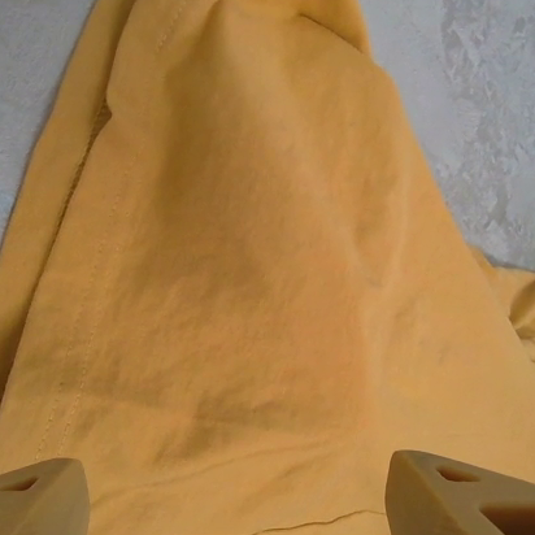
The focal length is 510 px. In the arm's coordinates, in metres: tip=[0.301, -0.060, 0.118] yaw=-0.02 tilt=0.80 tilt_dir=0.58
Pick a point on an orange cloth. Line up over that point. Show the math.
Orange cloth: at (240, 307)
Where the gripper would land: (52, 389)
Offset right in the picture ~ 0.068 m
Offset up in the picture ~ 0.024 m
Picture right, in the arm's axes = (cos(yaw), sin(yaw)) = (cos(-0.02), sin(-0.02)) = (1.000, -0.020)
Picture up, in the arm's axes = (-sin(yaw), cos(yaw)) = (0.020, 1.000)
Move = offset right * picture right + offset up * picture up = 0.068 * (1.000, -0.020) + 0.024 * (0.020, 1.000) = (0.068, 0.023) m
Target = tip + move = (0.301, -0.060) + (0.068, 0.023) = (0.369, -0.037) m
Distance to move = sqrt(0.068**2 + 0.023**2) = 0.072 m
Lined up to begin with (within 0.02 m)? 0.072 >= 0.02, so no
